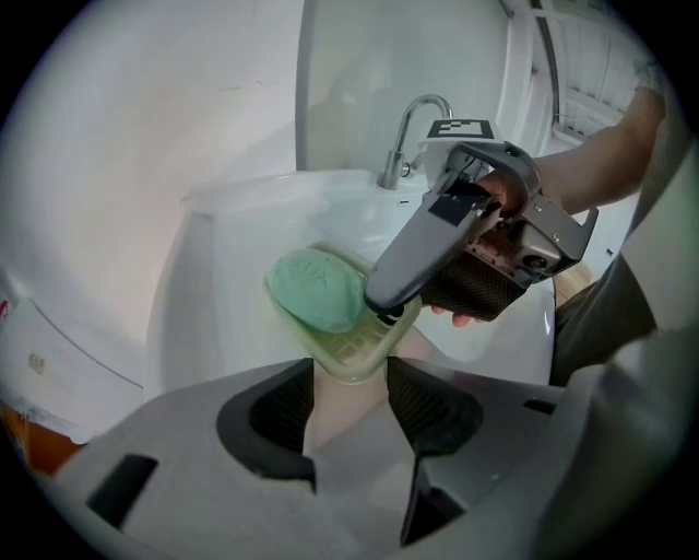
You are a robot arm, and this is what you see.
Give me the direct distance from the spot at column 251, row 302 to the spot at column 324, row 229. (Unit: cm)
23.8 cm.
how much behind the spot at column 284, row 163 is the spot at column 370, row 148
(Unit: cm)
19.7 cm.
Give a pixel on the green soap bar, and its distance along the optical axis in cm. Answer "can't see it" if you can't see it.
column 317, row 290, 11.5 cm
